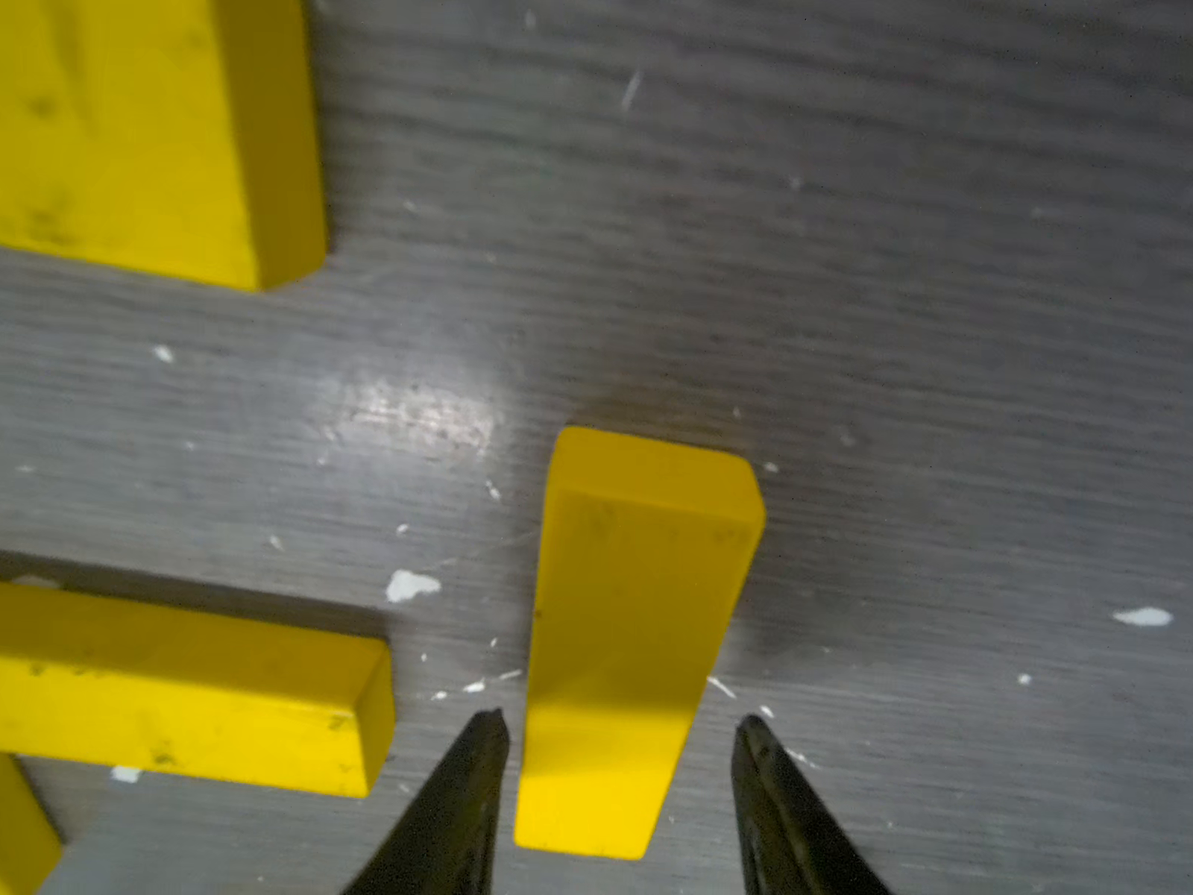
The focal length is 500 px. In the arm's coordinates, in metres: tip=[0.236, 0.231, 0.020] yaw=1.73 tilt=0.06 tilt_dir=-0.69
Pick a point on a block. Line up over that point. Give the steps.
Block: pixel (652, 532)
Where the gripper would land: (642, 736)
Gap right in the picture ≈ 0.001 m
Gap up in the picture ≈ 0.050 m
Picture right, in the arm's axes = (cos(yaw), sin(yaw)) = (cos(1.73), sin(1.73)) = (-0.159, 0.987)
Picture up, in the arm's axes = (-sin(yaw), cos(yaw)) = (-0.987, -0.159)
Move = gap right × picture right + gap up × picture up = 0.001 × (-0.159, 0.987) + 0.050 × (-0.987, -0.159) = (-0.050, -0.007) m
Target = tip + move = (0.236, 0.231) + (-0.050, -0.007) = (0.186, 0.224) m
Distance to move = √((-0.050)² + (-0.007)²) = 0.050 m
Lined up before moving (within 0.02 m)? 0.050 ≥ 0.02, so no
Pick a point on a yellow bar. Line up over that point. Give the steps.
Yellow bar: pixel (130, 119)
Where the gripper would land: (642, 736)
Gap right in the picture ≈ -0.050 m
Gap up in the picture ≈ 0.093 m
Picture right, in the arm's axes = (cos(yaw), sin(yaw)) = (cos(1.73), sin(1.73)) = (-0.159, 0.987)
Picture up, in the arm's axes = (-sin(yaw), cos(yaw)) = (-0.987, -0.159)
Move = gap right × picture right + gap up × picture up = -0.050 × (-0.159, 0.987) + 0.093 × (-0.987, -0.159) = (-0.084, -0.064) m
Target = tip + move = (0.236, 0.231) + (-0.084, -0.064) = (0.152, 0.167) m
Distance to move = √((-0.084)² + (-0.064)²) = 0.106 m
Lined up before moving (within 0.02 m)? 0.106 ≥ 0.02, so no
